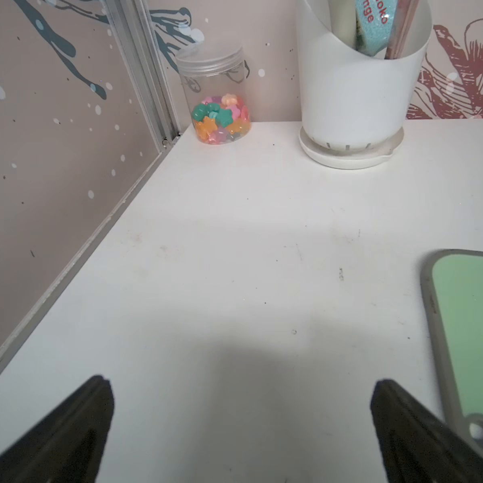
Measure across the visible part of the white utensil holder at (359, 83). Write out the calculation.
Real size ~ 11.0 cm
Edges: (300, 84), (414, 84)
Apparent size = 414 - 300 = 114 px
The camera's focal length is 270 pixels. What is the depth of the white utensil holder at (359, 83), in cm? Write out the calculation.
Depth = focal length * real size / apparent size = 270 * 11.0 / 114 = 26.1 cm
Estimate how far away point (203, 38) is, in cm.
40.4
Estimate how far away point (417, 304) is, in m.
0.19
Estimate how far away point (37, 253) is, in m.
0.30
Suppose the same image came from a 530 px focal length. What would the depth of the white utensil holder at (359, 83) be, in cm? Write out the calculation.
Depth = focal length * real size / apparent size = 530 * 11.0 / 114 = 51.1 cm
